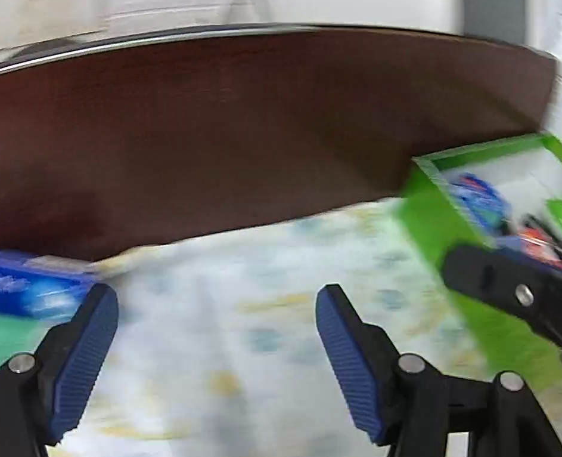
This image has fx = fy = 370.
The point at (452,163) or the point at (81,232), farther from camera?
point at (452,163)
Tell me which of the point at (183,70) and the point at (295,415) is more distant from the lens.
point at (295,415)
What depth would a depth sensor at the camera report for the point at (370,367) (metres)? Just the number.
0.079
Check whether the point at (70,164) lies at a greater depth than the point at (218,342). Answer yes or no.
no
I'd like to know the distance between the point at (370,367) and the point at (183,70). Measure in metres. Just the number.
0.166
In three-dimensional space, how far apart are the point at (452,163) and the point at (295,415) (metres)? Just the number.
0.255
